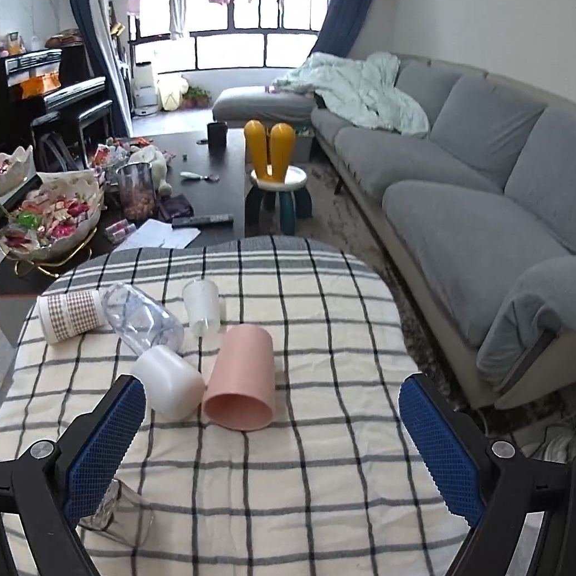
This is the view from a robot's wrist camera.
Starting at the patterned paper cup at pixel (68, 317) in the picture, which horizontal direction leads toward the small stool at pixel (276, 181), left or right?
Options: right | left
=> right
Sorting the small stool at pixel (276, 181) and the white cup at pixel (170, 389) by pixel x in descending order, which comes first, the white cup at pixel (170, 389) or the small stool at pixel (276, 181)?
Options: the white cup | the small stool
=> the small stool
On a slide of this picture viewed from its printed side, which way from the patterned paper cup at pixel (68, 317) is the white cup at pixel (170, 389), left or right?
Options: right | left
=> right
